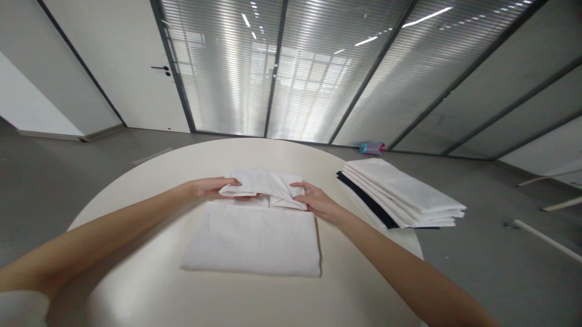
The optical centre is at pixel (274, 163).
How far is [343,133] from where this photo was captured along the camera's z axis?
241.3 centimetres

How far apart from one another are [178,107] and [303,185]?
89.08 inches

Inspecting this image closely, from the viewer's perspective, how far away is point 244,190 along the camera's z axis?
13.28 inches

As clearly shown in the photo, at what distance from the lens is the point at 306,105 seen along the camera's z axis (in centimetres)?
646.8

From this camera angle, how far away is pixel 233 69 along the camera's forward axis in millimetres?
3038

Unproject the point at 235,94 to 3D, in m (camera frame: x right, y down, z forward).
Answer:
(-0.992, -2.339, 3.671)

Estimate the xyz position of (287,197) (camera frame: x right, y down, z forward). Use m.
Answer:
(0.034, 0.113, 0.362)

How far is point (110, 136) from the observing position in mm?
1802

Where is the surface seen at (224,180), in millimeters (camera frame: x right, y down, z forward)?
(-117, 51, 336)

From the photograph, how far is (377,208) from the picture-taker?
361mm

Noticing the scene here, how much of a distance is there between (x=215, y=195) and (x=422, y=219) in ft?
1.479

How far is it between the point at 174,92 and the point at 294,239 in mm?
2322

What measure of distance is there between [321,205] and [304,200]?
1.65 inches

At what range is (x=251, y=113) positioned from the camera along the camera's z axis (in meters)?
4.559

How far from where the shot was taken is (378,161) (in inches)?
17.45

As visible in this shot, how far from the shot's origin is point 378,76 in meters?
2.918
